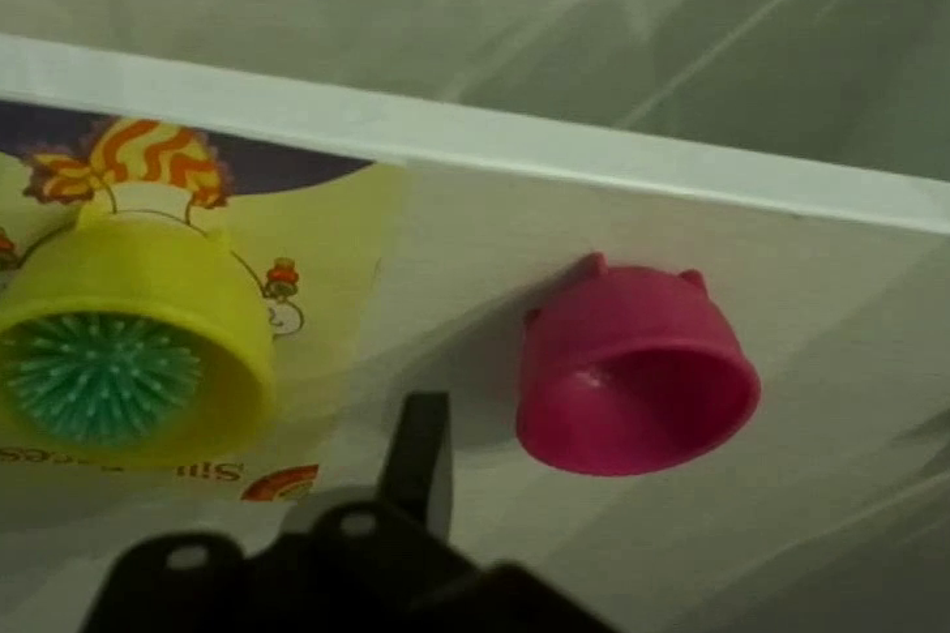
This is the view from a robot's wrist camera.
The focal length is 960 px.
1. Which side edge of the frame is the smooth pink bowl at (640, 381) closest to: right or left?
Right
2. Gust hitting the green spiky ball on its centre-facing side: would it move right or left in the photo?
Left
